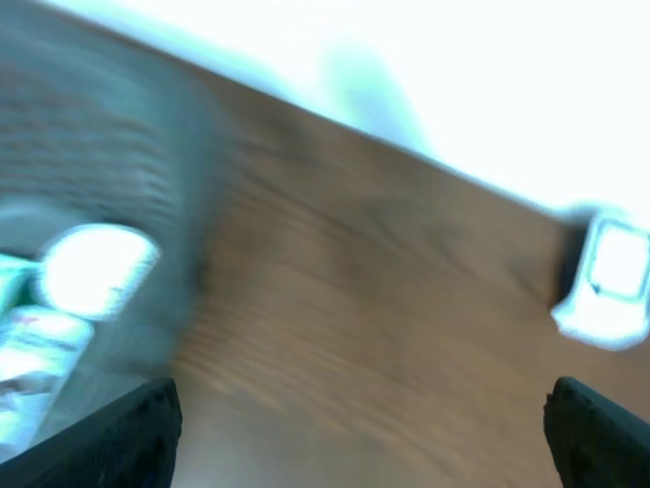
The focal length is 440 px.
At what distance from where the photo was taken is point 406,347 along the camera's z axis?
0.487 meters

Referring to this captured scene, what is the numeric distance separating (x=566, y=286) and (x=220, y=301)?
424mm

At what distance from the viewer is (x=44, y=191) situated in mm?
468

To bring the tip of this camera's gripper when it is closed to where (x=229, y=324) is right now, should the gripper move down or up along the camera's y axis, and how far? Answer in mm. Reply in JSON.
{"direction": "down", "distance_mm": 51}

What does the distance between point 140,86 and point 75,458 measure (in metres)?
0.558

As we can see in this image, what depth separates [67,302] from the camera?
355mm

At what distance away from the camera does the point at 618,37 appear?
0.337 meters

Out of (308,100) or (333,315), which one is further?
(308,100)

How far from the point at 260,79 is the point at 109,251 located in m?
0.307

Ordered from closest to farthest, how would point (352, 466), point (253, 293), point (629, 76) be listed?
point (629, 76)
point (352, 466)
point (253, 293)

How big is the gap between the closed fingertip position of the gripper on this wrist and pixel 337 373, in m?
0.389

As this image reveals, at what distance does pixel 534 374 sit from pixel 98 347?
460 mm

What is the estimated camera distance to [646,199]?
0.479 meters

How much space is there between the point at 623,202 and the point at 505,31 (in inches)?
10.70

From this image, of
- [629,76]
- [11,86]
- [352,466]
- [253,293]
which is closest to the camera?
[629,76]

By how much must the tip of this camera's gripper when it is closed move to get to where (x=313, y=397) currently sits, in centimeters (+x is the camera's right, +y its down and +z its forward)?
(-1.8, 12.6, 36.3)

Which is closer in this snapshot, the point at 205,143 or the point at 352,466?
the point at 352,466

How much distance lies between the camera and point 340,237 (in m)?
0.526

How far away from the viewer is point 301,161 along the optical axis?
0.557 metres

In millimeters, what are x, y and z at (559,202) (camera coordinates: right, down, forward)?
(304, -54, 545)

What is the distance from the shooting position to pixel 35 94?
1.697 feet

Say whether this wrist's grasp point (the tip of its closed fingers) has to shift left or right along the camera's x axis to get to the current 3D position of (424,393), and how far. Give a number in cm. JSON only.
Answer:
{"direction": "right", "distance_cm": 10.2}

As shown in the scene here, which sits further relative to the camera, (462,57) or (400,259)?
(400,259)

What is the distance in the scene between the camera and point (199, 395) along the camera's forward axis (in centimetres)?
44.7

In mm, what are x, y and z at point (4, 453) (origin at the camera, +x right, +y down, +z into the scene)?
(-259, 170, 376)

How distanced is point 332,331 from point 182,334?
0.156 m

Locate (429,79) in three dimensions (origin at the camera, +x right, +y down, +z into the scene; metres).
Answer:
(0.110, -0.173, 0.453)
